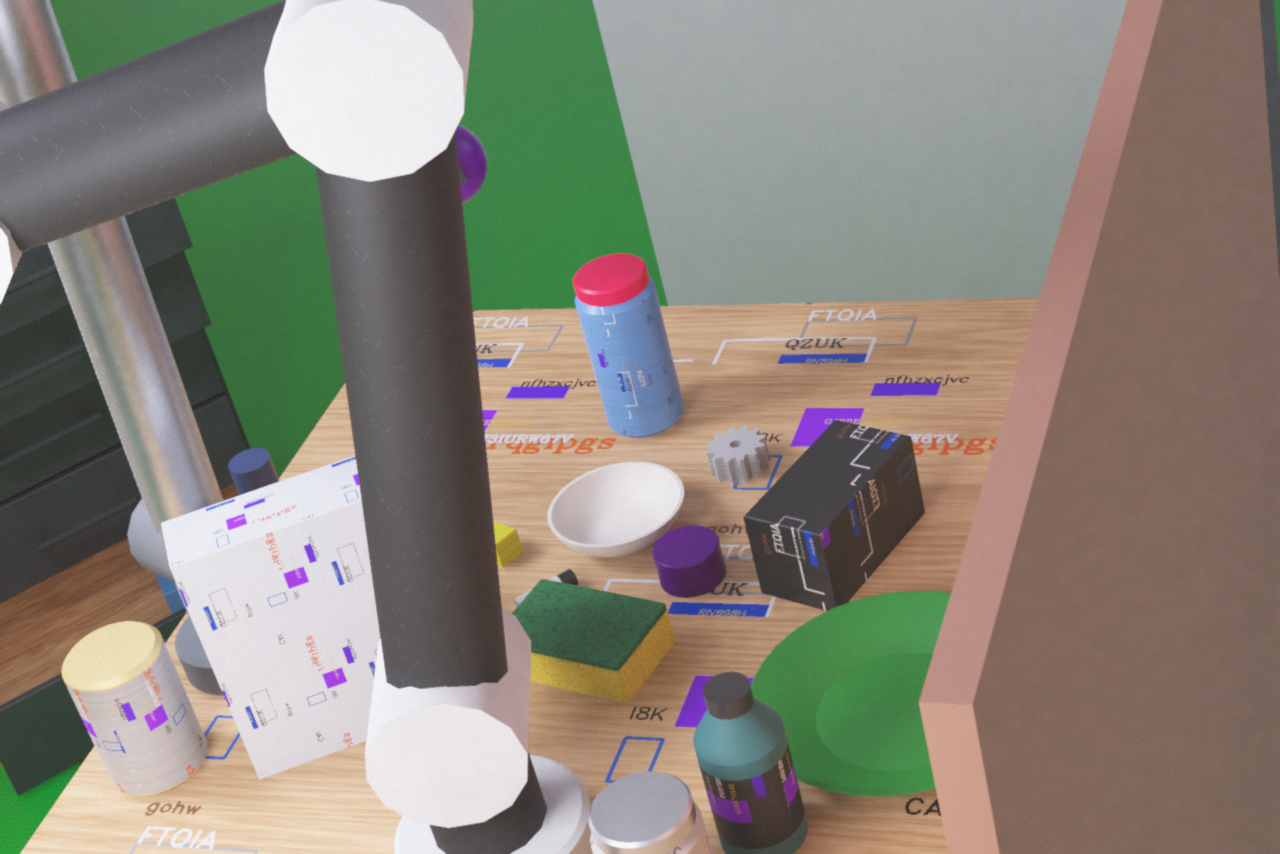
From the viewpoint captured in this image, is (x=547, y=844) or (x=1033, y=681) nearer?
(x=1033, y=681)

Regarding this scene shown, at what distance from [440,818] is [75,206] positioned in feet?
1.462

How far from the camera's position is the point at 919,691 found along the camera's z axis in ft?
5.062

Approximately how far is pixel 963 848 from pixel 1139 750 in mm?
339

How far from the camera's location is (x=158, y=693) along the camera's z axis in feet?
5.243

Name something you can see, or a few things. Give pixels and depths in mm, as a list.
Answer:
- bowl [616,508]: 1798 mm
- gear [738,455]: 1788 mm

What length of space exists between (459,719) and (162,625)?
5.901 ft

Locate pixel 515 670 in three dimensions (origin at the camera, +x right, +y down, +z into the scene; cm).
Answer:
(-7.8, 15.3, 141.9)

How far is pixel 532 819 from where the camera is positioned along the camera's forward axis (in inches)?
57.39

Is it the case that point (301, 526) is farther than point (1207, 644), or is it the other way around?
point (301, 526)

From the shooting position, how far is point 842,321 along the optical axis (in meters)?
1.963

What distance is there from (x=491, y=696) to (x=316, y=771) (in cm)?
29.0

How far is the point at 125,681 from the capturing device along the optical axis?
62.09 inches

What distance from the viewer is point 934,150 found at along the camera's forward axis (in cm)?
339.7

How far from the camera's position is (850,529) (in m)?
1.627

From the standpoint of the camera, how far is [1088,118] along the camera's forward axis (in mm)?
3289

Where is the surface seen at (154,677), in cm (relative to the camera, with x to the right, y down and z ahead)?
(-34.3, 17.7, 159.2)

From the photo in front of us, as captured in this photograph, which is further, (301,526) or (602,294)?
(602,294)
